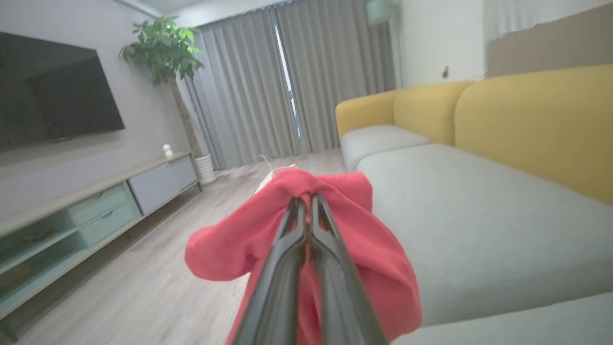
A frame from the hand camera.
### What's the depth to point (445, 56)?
188 centimeters

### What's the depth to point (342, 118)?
262 centimeters

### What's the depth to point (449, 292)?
48 centimeters

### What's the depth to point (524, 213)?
58 centimeters

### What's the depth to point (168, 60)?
255 centimeters

